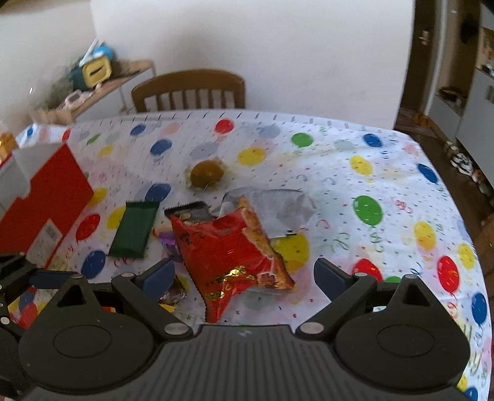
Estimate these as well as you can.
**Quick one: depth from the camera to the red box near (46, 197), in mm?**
~235 mm

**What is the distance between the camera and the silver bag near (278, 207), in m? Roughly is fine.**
~0.25 m

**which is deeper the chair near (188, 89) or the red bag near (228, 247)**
The chair

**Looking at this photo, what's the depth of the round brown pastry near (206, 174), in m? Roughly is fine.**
~0.31 m

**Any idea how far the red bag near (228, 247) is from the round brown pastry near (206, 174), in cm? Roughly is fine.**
~15 cm

